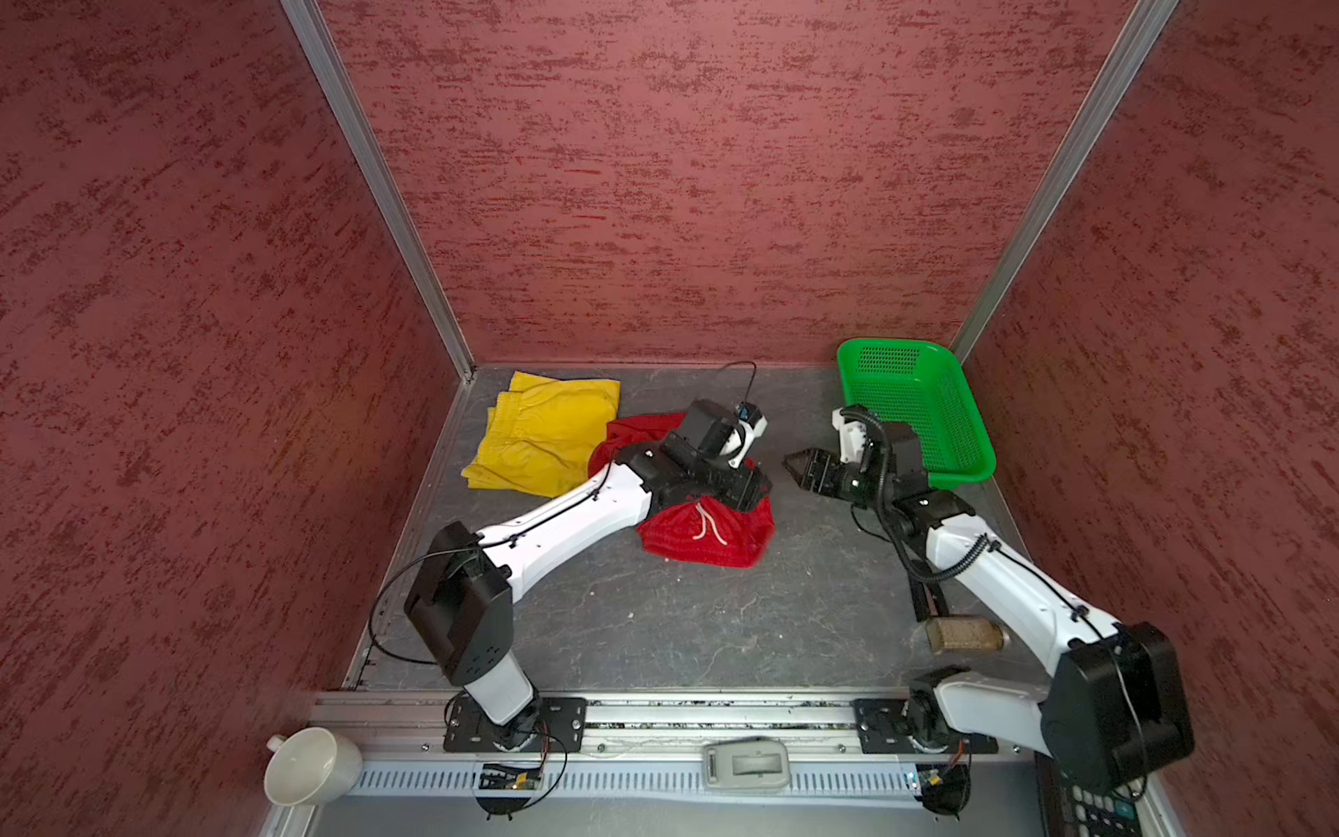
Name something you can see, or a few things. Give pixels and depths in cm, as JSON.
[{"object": "small wooden block", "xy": [944, 633], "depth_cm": 80.0}, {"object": "white slotted cable duct", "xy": [844, 775], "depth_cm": 72.1}]
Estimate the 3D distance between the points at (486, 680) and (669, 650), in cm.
35.1
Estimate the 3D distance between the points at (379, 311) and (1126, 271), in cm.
125.5
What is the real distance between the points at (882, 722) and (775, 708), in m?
0.16
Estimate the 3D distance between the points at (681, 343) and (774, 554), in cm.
53.9
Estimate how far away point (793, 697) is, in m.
0.78
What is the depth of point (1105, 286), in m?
0.82
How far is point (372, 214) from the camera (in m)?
0.91
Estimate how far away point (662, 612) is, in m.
0.86
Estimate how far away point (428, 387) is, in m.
1.11
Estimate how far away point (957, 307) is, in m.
1.14
